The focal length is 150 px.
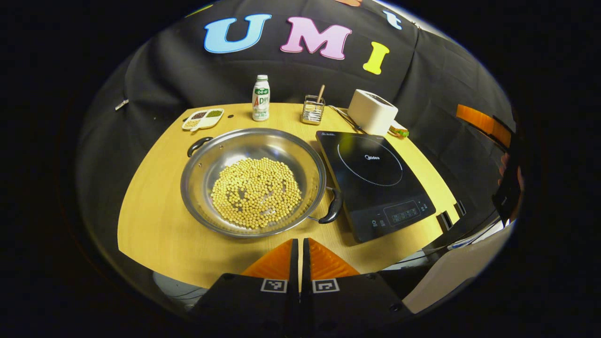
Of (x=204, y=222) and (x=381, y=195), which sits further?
(x=381, y=195)

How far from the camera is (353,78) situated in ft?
2.249

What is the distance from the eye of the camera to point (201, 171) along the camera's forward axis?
0.268 metres

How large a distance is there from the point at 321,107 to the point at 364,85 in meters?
0.518

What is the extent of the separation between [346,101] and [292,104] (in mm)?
363

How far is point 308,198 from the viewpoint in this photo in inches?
10.97

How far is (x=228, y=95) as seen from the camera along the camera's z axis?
2.071 ft

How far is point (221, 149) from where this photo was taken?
31.3cm

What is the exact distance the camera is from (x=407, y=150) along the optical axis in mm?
532

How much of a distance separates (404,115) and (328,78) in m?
0.590

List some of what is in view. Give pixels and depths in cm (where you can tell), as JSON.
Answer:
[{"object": "white toaster", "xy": [373, 111], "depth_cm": 48.8}, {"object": "wide steel pot", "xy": [202, 174], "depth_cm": 27.0}, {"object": "stick", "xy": [321, 92], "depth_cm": 53.3}, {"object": "divided dish", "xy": [203, 118], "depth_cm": 47.5}, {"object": "cable", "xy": [345, 118]}, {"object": "small bottle", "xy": [261, 97], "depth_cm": 45.0}]

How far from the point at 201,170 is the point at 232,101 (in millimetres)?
603

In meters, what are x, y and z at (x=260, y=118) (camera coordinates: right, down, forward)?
(-0.148, -0.227, 0.518)

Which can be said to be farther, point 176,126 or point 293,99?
point 293,99

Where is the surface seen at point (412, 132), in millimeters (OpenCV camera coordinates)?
(859, -339, 873)

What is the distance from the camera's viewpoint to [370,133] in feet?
1.779

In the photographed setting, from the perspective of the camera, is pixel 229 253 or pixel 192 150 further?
pixel 192 150

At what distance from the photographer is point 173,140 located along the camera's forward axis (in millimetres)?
392
